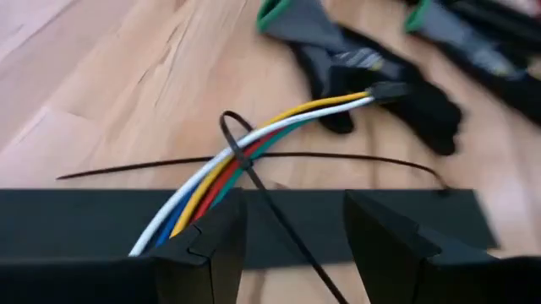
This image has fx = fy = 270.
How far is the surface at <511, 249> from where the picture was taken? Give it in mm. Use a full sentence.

The z-distance from the camera to the surface at <511, 249> is 221mm.

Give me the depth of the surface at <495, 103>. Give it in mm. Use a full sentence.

Along the camera's viewing axis, the surface at <495, 103> is 309mm out.

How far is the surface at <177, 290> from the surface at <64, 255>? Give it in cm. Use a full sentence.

A straight line from the surface at <177, 290> to the surface at <64, 255> would be 14.2cm long.

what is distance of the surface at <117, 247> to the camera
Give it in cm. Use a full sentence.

From the lens, the surface at <117, 247> is about 15.2cm away.

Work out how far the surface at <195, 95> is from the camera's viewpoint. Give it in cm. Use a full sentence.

The camera is separated from the surface at <195, 95> by 21.6cm.

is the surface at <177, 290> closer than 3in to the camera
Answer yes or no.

yes

